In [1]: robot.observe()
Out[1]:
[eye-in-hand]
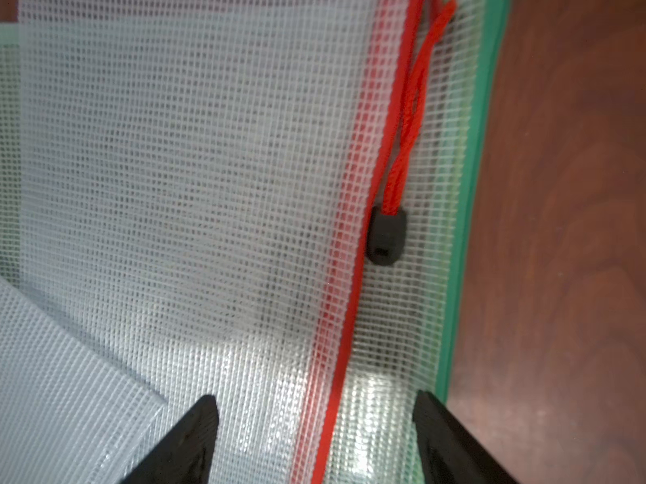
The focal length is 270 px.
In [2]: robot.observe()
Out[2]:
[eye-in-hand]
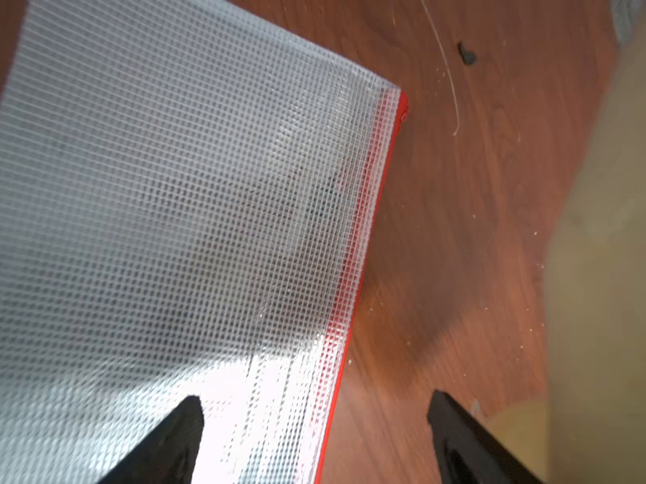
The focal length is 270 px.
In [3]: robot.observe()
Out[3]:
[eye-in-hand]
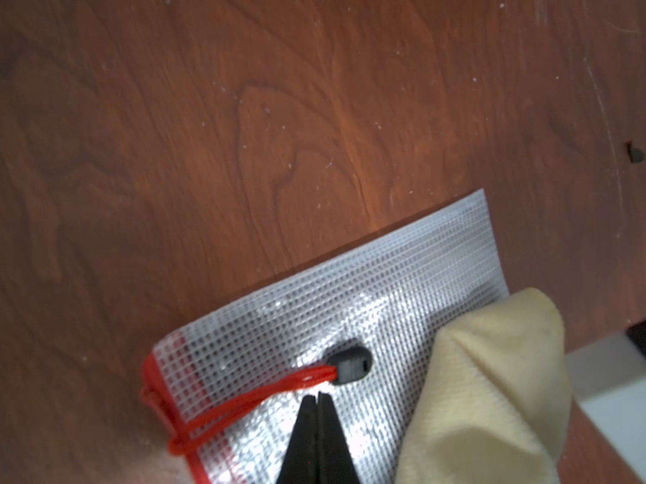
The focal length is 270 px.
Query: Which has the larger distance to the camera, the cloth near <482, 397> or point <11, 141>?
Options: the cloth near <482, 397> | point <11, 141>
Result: the cloth near <482, 397>
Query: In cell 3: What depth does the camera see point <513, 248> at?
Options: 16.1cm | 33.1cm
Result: 16.1cm
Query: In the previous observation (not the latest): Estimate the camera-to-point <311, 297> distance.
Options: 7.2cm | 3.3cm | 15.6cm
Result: 15.6cm
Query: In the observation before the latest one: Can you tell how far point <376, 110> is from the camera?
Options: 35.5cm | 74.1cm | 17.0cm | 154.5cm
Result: 17.0cm
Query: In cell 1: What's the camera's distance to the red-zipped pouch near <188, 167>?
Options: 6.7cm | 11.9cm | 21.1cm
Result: 11.9cm
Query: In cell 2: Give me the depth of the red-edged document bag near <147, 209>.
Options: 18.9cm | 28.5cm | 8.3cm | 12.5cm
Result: 12.5cm
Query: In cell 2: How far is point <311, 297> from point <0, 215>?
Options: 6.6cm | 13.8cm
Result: 13.8cm
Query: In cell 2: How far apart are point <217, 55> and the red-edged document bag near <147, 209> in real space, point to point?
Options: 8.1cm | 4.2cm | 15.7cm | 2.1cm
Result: 8.1cm
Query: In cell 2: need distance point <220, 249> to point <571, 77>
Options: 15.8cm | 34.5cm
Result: 34.5cm
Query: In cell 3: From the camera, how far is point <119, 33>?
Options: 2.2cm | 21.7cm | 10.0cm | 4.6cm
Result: 10.0cm
